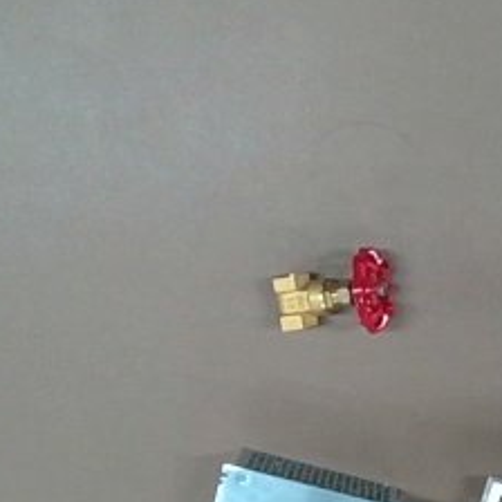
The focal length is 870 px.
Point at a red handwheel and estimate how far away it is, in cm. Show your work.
Pixel: (370, 279)
Edge pixels: (370, 247), (375, 332)
Size in pixels = √((375 - 370)² + (332 - 247)²) = 85 px
True size ≈ 5.1 cm
Depth = focal length · true size / size in pixels = 870 · 5.1 / 85 = 52.2 cm
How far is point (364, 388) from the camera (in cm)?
57.2
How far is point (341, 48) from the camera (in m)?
0.530
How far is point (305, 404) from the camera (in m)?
0.574
